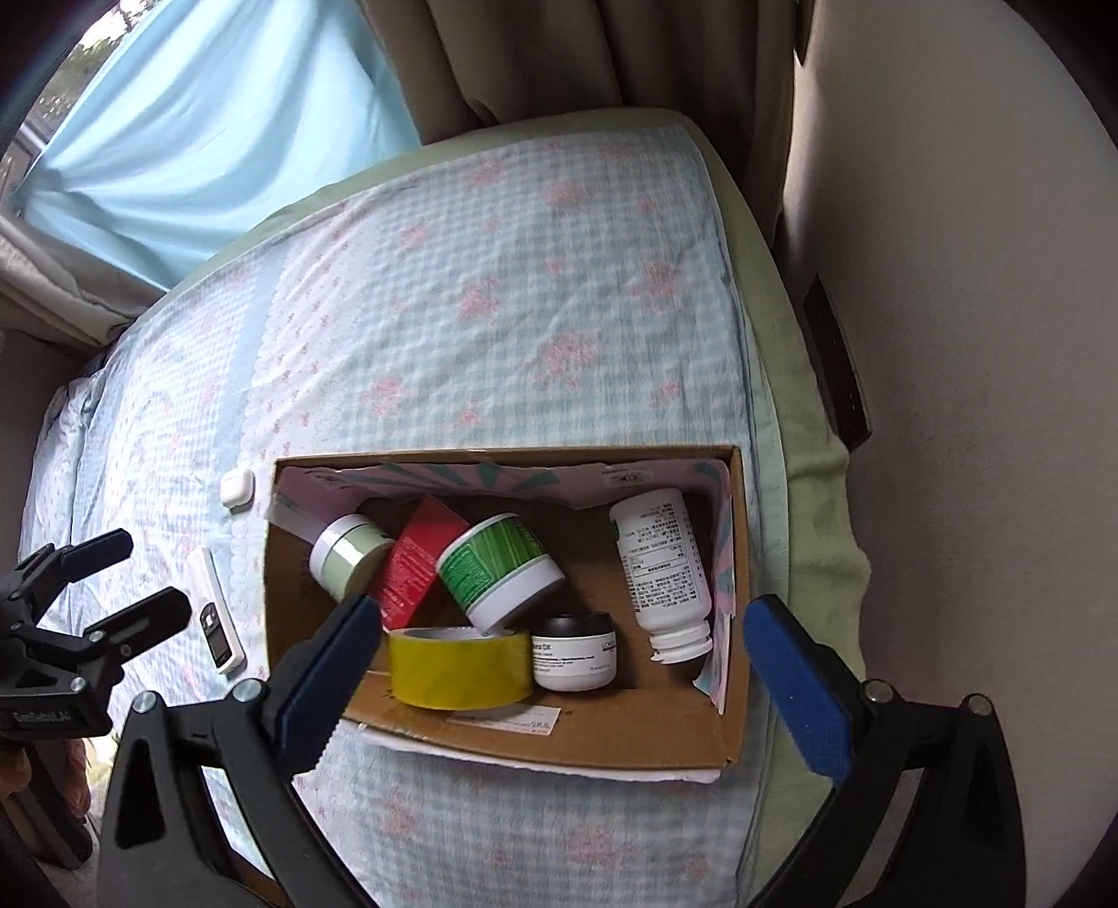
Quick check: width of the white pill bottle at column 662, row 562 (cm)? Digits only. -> 4.6
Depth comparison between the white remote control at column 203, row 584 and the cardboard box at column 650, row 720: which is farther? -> white remote control
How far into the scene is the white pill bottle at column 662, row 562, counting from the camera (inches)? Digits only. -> 9.6
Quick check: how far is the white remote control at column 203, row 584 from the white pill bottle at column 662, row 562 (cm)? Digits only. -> 51.1
